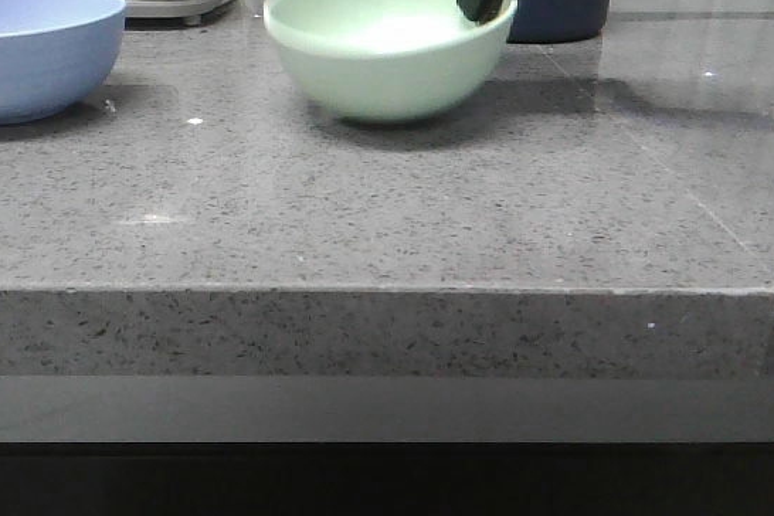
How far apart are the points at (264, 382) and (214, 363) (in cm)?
3.6
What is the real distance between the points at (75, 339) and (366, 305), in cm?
10.6
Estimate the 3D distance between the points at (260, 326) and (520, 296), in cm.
9.3
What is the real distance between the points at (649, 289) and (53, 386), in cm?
23.3
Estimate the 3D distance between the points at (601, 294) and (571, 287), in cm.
1.0
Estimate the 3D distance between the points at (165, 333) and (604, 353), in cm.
15.9
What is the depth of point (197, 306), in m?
0.246
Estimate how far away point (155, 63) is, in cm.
58.3
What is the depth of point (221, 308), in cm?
24.6
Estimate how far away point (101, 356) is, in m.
0.255
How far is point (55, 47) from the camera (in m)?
0.348
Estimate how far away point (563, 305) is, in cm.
24.5
